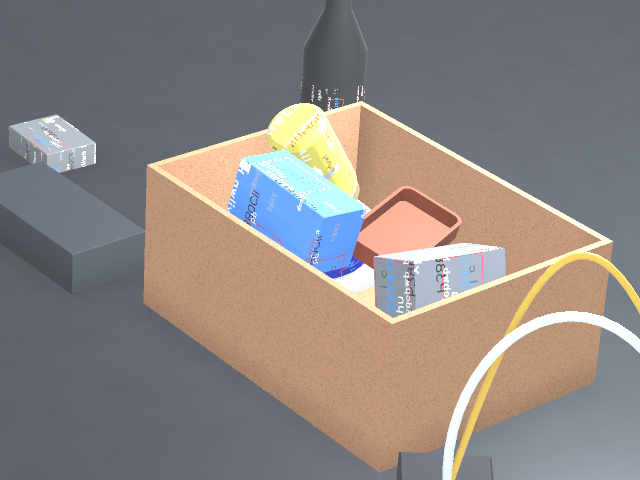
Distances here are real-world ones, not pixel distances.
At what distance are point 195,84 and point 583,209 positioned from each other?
1.875ft

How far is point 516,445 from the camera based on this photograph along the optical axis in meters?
2.334

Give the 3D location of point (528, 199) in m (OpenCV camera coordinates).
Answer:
(0.220, -0.043, 2.442)

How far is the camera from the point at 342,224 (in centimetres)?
236.2

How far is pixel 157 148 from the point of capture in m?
2.881

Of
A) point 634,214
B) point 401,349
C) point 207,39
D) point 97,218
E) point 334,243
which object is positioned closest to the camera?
point 401,349

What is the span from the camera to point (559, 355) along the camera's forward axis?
2.390 meters

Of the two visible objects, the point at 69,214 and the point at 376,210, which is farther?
the point at 69,214

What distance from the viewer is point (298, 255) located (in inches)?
93.14

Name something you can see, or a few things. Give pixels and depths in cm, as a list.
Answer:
- tray (405, 225): 246.9 cm

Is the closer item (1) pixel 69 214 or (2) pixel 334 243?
(2) pixel 334 243

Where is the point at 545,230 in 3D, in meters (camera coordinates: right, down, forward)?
(0.237, -0.010, 2.434)

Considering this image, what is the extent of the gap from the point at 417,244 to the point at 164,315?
29.0cm

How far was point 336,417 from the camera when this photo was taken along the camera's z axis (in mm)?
2309

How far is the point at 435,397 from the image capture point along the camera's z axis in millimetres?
2285

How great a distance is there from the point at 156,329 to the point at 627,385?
0.507 metres

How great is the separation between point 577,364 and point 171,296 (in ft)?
1.448

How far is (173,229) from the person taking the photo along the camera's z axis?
8.050 feet
